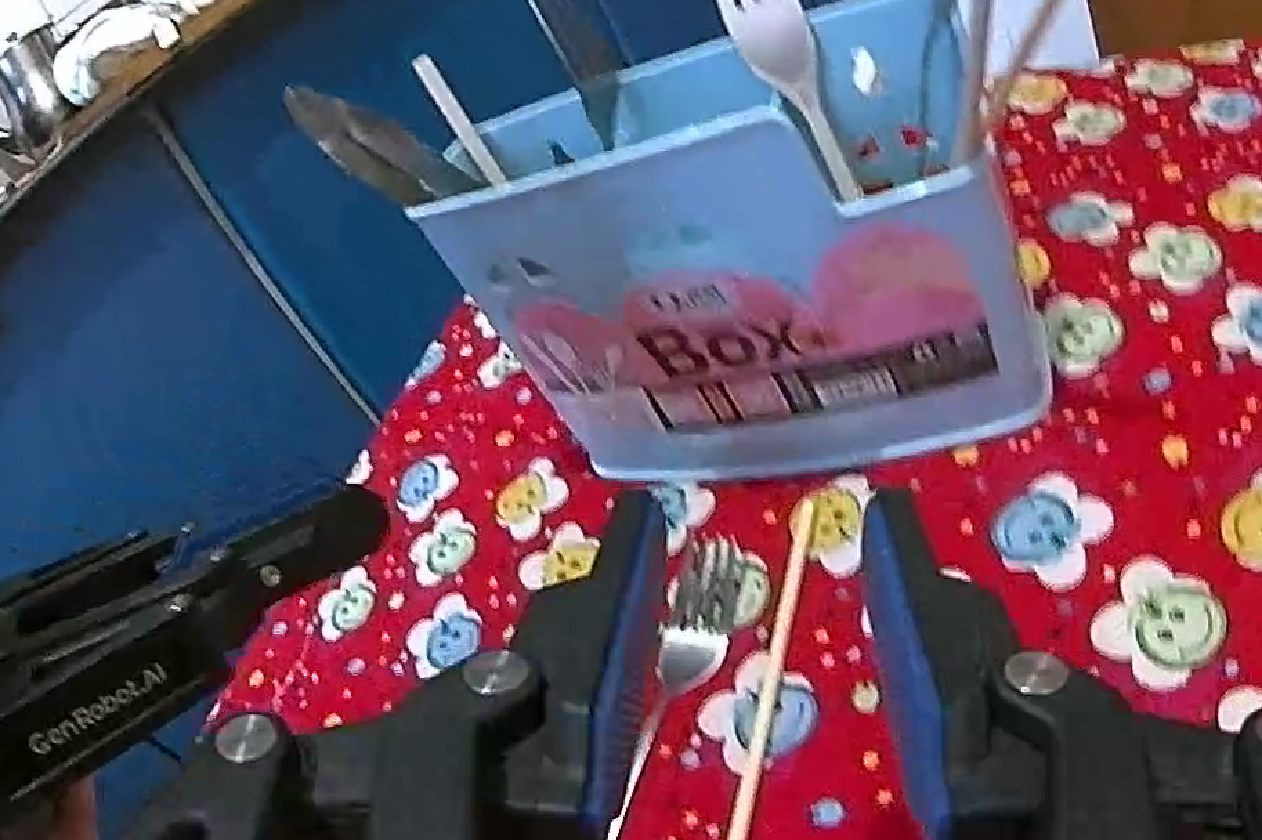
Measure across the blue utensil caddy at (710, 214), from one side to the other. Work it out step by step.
Real size ≈ 15.8 cm
Opposite edges: (669, 56), (778, 473)
Size in the image = sqrt((778 - 669)^2 + (473 - 56)^2) = 431 px
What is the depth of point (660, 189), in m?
0.24
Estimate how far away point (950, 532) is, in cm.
26.7
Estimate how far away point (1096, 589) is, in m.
0.23
